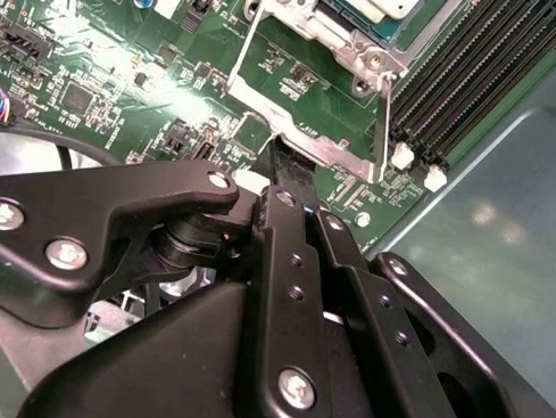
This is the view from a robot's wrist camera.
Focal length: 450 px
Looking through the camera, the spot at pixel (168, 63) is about 7.3 inches away.
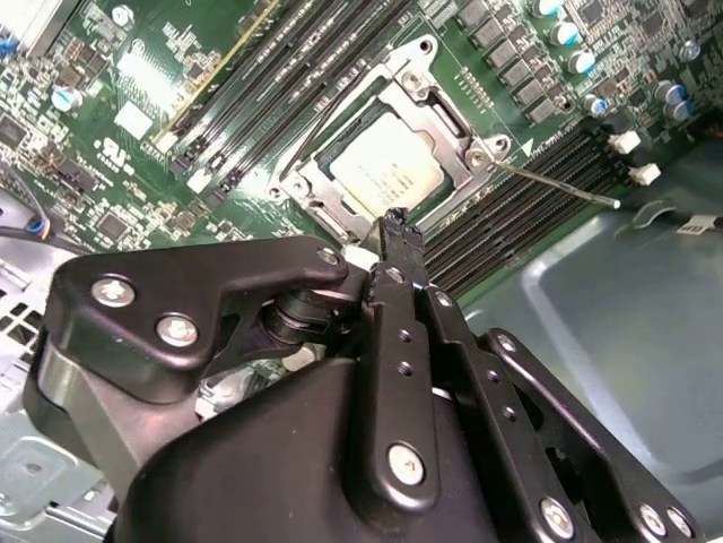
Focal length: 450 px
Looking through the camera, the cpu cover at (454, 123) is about 7.9 inches away.
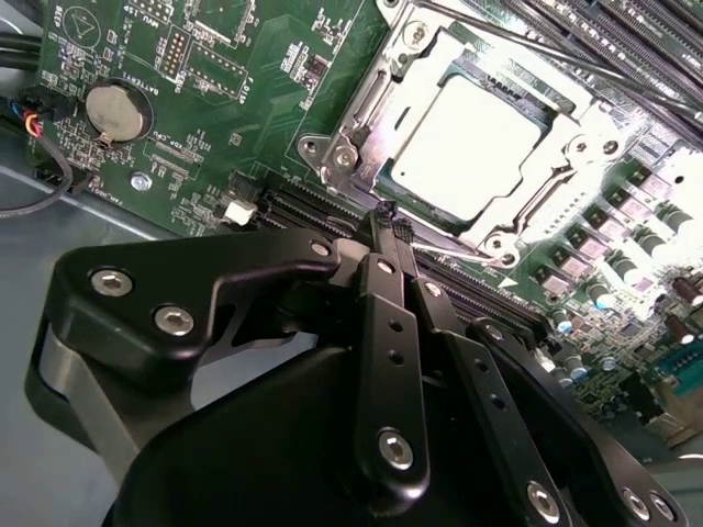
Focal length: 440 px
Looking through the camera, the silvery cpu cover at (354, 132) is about 6.0 inches away.
